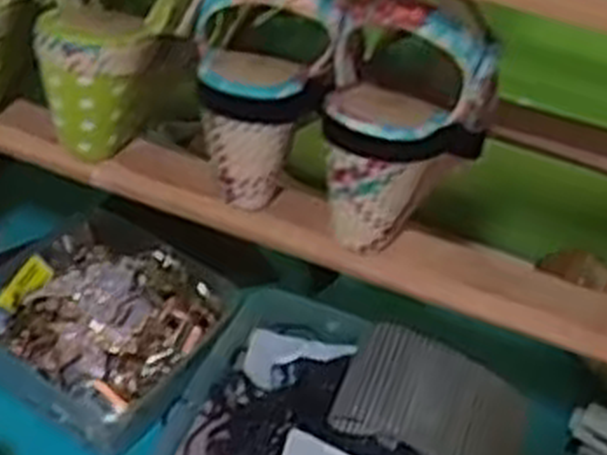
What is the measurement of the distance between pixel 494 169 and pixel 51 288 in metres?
0.40

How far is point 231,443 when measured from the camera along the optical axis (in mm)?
695

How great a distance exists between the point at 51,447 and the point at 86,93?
304 mm

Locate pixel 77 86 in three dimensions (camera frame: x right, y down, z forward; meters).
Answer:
(-0.124, -0.078, 0.548)

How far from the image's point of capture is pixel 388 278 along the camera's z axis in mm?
575

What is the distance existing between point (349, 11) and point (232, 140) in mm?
91

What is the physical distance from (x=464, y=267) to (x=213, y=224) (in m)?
0.15

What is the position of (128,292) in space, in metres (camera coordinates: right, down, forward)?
(-0.131, 0.048, 0.753)

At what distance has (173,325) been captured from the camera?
74.5 centimetres

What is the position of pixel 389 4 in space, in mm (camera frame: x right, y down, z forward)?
(42, -108, 494)

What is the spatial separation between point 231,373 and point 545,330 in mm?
277

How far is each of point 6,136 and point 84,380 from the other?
0.20m

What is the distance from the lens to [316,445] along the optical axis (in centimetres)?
67.4

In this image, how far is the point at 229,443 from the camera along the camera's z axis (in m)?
0.70

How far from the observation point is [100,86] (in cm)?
55.1

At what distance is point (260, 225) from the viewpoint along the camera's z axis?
1.908ft

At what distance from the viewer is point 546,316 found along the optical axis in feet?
1.81

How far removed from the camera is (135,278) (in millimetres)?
770
